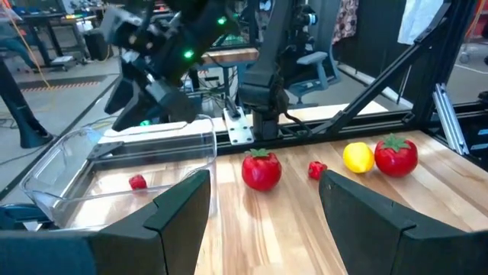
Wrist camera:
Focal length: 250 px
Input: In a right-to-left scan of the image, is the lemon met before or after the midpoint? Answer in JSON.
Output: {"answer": "before"}
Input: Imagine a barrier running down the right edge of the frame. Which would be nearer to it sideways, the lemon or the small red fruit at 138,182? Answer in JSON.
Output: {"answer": "the lemon"}
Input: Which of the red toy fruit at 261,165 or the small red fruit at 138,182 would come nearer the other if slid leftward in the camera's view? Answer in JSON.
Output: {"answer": "the red toy fruit"}
